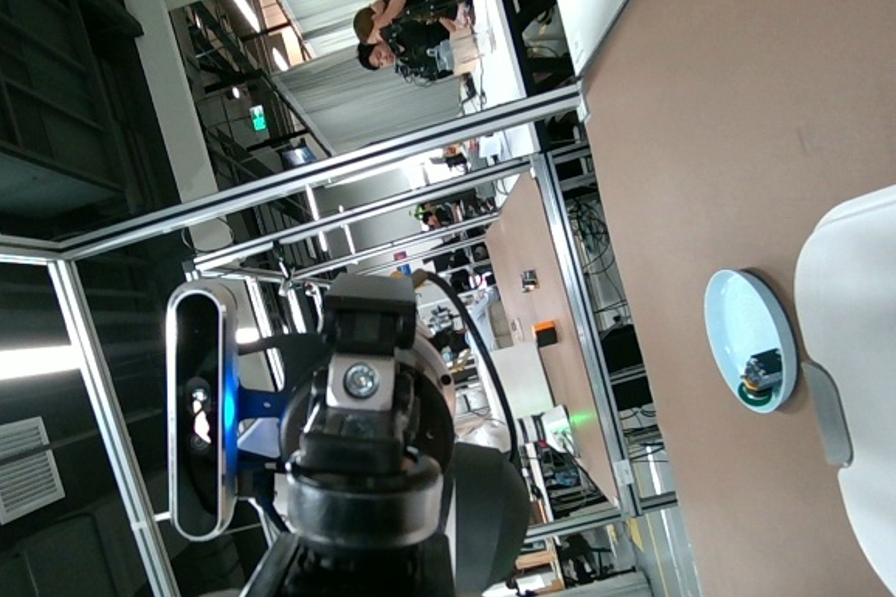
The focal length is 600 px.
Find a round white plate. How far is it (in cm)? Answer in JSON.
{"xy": [746, 317], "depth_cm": 73.2}
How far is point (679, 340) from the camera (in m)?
1.019
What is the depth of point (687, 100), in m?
0.766
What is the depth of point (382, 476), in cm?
13.4
